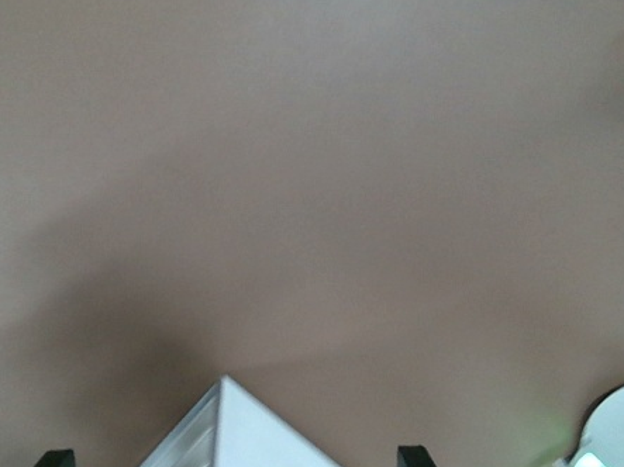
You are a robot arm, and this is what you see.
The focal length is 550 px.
Operator: What's the camera's distance to pixel column 231, row 245?
Robot: Estimated at 0.590m.
Operator: is pixel column 211, row 14 behind pixel column 610, row 398 depth-wise
Robot: nope
Operator: Which is closer to the camera if you compare pixel column 404, row 118 and pixel column 55, row 462?
Robot: Pixel column 55, row 462 sits closer.
Operator: What's the z-distance of pixel column 203, row 189 from the camera?
Robot: 0.576m from the camera.
Operator: distance camera pixel column 366, row 372
Robot: It's 0.632m away.
Operator: Pixel column 211, row 14 from pixel column 55, row 462, distance?
Robot: 0.503m or so.
